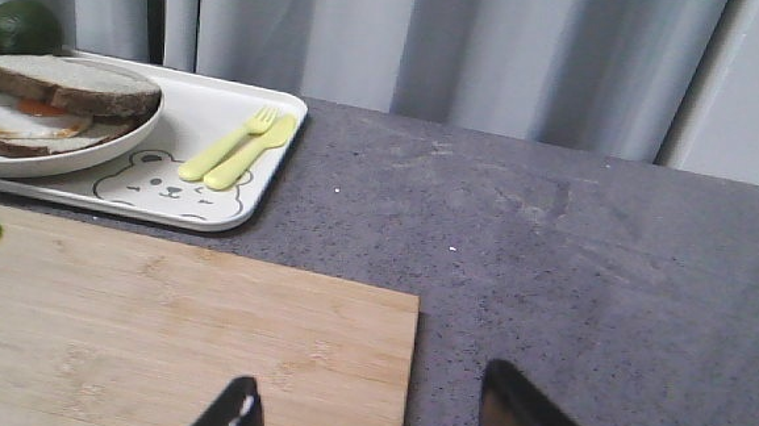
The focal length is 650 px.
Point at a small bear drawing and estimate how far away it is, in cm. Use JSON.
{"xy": [147, 183], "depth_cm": 52.3}
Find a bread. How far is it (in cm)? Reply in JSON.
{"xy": [80, 87], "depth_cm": 50.6}
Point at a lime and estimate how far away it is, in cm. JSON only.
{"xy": [24, 25], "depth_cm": 62.1}
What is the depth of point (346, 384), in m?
0.359
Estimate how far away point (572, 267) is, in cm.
52.3
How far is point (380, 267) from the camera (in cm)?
48.3
